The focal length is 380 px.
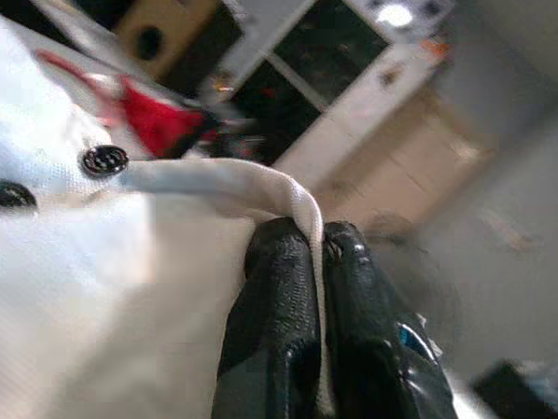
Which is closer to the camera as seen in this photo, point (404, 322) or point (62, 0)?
point (404, 322)

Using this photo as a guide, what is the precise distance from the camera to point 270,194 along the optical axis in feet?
0.30

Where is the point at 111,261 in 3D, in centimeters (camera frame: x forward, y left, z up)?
(8.7, 3.8, -1.2)

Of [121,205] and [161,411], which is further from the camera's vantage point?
[121,205]

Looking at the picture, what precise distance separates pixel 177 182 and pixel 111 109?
2.232 ft

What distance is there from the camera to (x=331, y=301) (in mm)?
67

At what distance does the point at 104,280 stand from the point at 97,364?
0.02 meters

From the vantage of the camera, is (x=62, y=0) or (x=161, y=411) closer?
(x=161, y=411)

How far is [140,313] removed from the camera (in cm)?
8.1

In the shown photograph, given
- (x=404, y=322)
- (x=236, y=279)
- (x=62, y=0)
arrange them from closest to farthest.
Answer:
(x=404, y=322) → (x=236, y=279) → (x=62, y=0)

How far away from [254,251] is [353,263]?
0.066ft

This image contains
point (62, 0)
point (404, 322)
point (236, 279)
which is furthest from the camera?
point (62, 0)

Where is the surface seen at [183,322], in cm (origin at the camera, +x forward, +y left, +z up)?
(8.0, 2.0, -2.4)

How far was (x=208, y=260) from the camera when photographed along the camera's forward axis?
92mm

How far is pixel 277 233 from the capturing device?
7.9cm

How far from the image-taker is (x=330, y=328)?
6.5cm

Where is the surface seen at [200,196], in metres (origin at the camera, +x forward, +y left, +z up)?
(0.105, 0.022, 0.004)

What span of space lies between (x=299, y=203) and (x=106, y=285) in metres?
0.05

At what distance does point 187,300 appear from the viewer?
0.08 m

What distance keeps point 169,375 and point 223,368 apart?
0.058ft

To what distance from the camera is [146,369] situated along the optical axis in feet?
0.24

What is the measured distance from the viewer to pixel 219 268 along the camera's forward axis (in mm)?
89
